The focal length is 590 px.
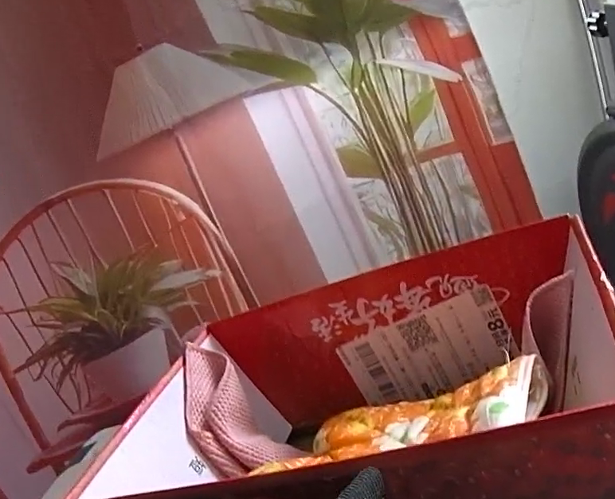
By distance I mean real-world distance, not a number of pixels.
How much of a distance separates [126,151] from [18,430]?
0.48 meters

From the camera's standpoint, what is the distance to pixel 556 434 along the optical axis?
189mm

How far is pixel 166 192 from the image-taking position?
0.87 m

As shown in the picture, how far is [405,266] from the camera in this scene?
0.43 m

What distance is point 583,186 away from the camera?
121.0 cm

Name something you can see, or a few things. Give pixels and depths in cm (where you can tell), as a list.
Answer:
- black strap (359, 495)
- pink cloth (224, 415): 42.0 cm
- orange cloth (415, 423): 34.7 cm

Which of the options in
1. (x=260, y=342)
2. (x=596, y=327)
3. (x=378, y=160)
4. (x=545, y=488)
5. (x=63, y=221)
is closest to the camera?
(x=545, y=488)

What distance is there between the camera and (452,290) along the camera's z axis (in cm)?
41.9

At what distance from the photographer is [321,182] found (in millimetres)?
906

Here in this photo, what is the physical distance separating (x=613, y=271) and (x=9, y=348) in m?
1.20

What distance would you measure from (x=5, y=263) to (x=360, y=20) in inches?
25.44

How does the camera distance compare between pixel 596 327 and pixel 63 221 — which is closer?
pixel 596 327

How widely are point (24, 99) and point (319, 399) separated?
0.64 m

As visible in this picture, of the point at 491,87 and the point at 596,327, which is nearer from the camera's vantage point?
the point at 596,327

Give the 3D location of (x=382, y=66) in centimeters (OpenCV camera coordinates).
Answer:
(11.1, -29.0, 89.5)

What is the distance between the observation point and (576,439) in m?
0.19

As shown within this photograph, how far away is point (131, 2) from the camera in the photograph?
2.655 ft

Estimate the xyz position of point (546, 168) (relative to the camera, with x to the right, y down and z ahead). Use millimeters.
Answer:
(549, -210, 1313)
